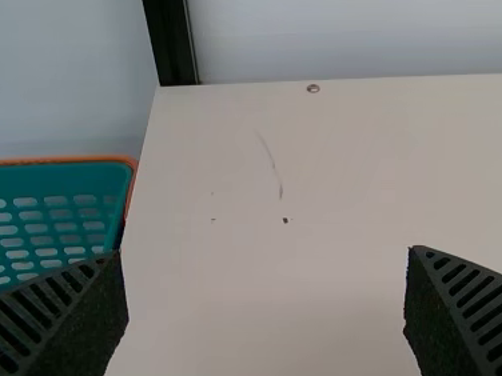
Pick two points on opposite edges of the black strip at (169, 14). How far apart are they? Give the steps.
True size ≈ 4.1 cm
Edges: (145, 19), (186, 11)
Apparent size = √((186 − 145)² + (19 − 11)²) = 42 px
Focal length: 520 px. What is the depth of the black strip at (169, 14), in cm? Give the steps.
Depth = focal length × true size ÷ apparent size = 520 × 4.1 ÷ 42 = 50.8 cm
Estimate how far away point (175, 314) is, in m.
0.362
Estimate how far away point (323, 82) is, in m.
0.566
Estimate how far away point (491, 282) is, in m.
0.111
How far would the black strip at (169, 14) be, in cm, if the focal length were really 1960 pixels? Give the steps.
Depth = focal length × true size ÷ apparent size = 1960 × 4.1 ÷ 42 = 191.3 cm
